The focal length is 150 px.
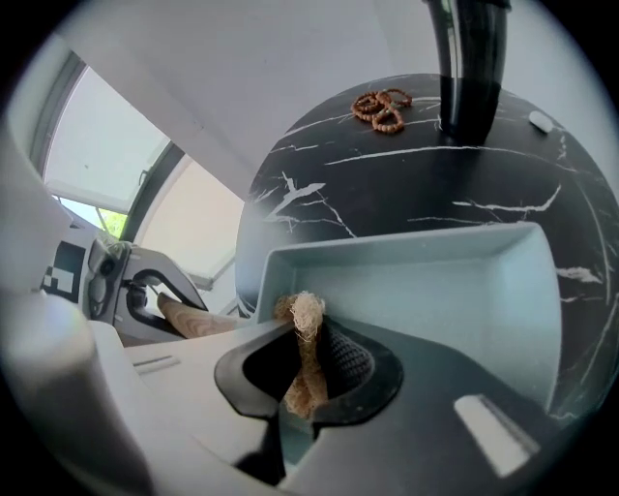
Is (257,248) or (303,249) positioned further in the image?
(257,248)

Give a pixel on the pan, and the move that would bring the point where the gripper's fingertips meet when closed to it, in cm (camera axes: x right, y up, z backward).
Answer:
[435,280], offset (9.6, 2.8, 2.3)

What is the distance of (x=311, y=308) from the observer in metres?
0.095

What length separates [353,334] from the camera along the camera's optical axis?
0.231 ft

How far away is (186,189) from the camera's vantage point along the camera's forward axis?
0.671 meters

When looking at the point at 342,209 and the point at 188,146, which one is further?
the point at 188,146

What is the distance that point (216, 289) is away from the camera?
3.861ft

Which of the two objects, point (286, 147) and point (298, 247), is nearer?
point (298, 247)

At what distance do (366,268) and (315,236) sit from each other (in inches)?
2.32

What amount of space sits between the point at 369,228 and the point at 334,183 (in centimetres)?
7.4

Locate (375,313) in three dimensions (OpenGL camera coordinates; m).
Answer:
(0.047, -0.049, -0.094)

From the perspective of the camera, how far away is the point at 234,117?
381 mm

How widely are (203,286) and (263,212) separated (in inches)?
53.76

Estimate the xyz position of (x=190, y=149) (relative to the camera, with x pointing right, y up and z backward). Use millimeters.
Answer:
(-439, 347, -388)

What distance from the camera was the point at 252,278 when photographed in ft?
0.534

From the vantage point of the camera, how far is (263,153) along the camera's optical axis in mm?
493

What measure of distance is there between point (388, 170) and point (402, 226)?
69 millimetres

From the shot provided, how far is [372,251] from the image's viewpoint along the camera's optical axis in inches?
3.67
